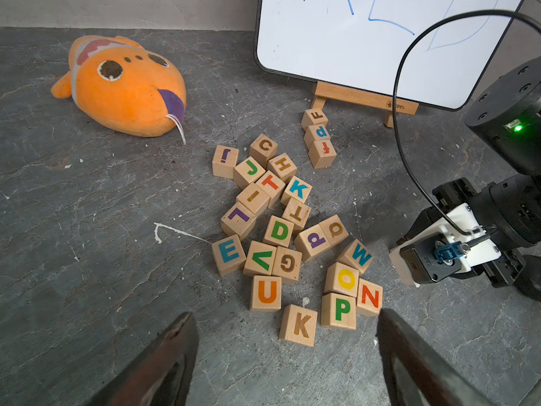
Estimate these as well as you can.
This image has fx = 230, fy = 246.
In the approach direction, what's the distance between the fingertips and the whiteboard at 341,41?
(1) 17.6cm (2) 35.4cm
2
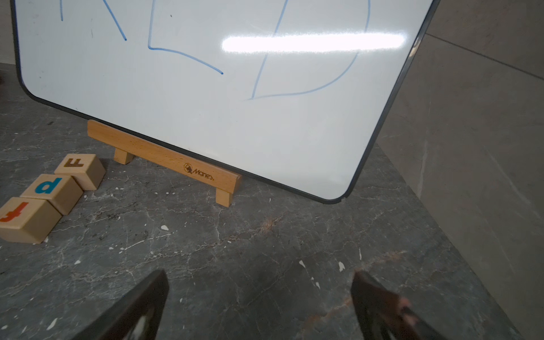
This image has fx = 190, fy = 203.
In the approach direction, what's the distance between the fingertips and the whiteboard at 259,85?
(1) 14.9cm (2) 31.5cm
1
